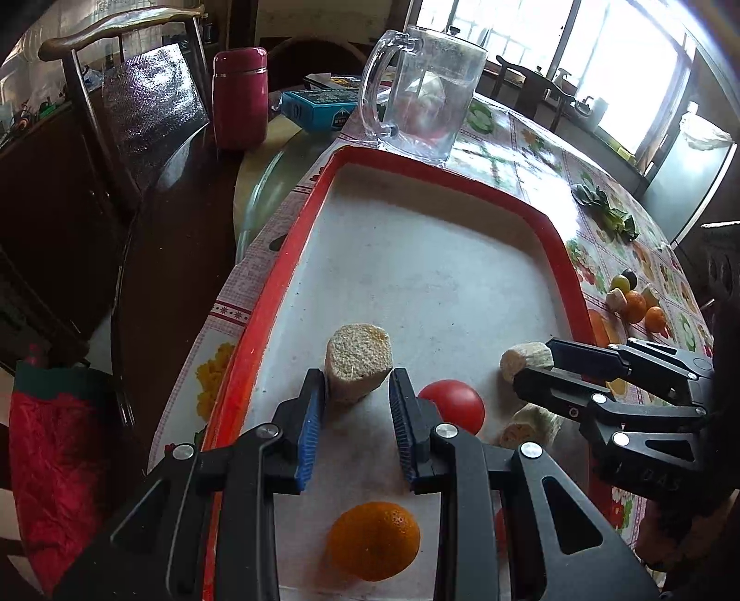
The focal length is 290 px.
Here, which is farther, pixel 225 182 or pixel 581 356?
pixel 225 182

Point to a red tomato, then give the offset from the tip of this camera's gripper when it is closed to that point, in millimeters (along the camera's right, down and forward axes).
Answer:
[456, 405], offset (42, 8, -22)

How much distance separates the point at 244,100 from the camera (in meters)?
0.248

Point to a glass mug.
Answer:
(423, 93)

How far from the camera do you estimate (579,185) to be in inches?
13.49

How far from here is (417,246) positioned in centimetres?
19.4

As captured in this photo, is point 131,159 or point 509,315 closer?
point 509,315

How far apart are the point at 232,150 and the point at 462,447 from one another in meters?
0.374

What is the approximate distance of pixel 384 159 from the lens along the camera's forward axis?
0.216 meters

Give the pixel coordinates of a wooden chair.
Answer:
(125, 83)

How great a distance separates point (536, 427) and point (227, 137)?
0.400 meters

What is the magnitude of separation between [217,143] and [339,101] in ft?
0.528

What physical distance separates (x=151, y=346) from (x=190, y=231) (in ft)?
0.363

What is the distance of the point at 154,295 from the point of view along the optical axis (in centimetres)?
17.5

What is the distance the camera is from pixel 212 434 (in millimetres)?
85

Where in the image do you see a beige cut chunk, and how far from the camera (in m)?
(359, 361), 0.109 m

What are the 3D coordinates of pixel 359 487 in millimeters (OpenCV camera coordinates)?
(1, 81, 106)

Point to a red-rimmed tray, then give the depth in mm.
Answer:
(562, 259), 194 mm

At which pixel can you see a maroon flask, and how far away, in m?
(239, 97), 0.243 m

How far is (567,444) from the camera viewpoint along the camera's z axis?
12.7 centimetres

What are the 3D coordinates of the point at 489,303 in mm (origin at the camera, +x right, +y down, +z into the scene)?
(90, 0, 179)

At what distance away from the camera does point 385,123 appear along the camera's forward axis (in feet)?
0.763

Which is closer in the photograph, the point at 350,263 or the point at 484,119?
the point at 350,263
